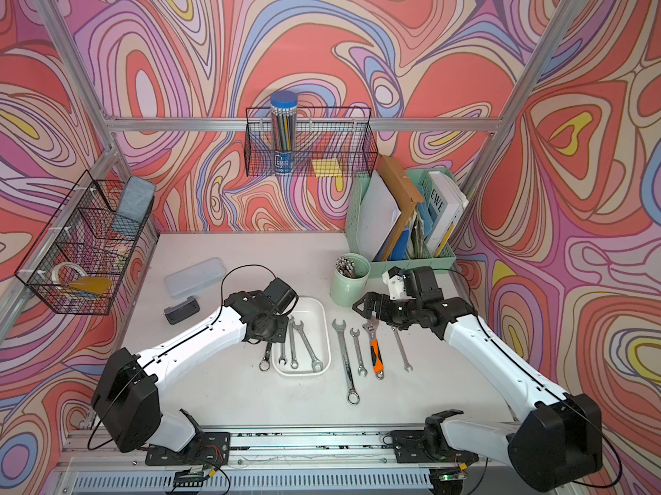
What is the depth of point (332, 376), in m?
0.871
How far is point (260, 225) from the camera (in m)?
1.242
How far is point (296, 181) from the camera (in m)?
1.095
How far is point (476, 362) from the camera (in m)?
0.515
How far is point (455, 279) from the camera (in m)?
1.102
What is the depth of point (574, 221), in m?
0.695
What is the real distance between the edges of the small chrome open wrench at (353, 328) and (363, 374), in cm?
13.5
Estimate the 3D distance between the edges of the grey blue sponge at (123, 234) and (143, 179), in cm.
15.7
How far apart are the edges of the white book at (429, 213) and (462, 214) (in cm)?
9.6
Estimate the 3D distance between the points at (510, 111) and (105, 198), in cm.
119.2
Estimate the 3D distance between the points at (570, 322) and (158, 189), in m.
1.261
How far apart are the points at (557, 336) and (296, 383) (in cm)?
66.4
